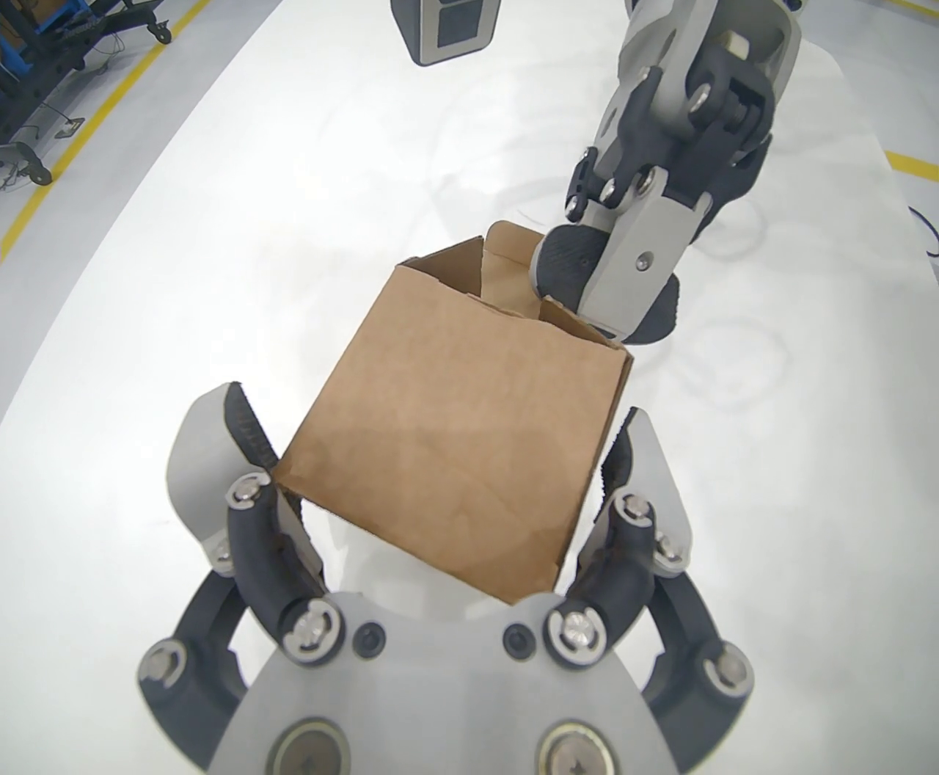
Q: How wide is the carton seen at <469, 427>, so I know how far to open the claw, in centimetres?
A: Somewhere near 8.1 centimetres.
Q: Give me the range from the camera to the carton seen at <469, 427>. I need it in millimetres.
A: Depth: 98 millimetres.
